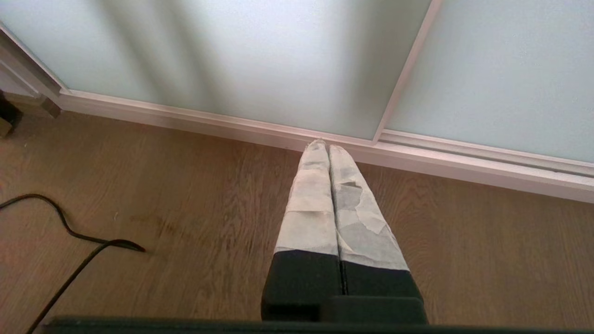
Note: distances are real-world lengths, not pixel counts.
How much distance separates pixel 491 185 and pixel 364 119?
391mm

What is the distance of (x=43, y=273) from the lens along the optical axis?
0.643 m

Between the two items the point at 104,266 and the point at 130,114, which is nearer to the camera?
the point at 104,266

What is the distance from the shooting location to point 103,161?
0.762 metres

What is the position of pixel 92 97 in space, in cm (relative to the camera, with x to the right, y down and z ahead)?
(-53.7, -18.4, 76.5)

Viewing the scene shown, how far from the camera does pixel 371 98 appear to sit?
57.6 centimetres

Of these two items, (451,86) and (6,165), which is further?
(6,165)

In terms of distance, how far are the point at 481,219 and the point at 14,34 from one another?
1.106 m

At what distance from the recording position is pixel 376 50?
474 millimetres

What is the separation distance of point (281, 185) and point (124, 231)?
1.253ft

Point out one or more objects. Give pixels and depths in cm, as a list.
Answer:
- door [241, 51]: 53.2 cm
- bottom rail [464, 162]: 68.5 cm

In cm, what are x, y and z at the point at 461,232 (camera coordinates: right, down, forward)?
(38.0, 15.2, 70.0)

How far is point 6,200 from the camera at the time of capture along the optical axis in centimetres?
71.3

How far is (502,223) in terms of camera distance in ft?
2.327

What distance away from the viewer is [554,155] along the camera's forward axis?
0.618 m

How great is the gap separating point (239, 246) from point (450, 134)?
1.708ft

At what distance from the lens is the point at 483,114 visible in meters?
0.553

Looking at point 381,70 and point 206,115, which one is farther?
point 206,115
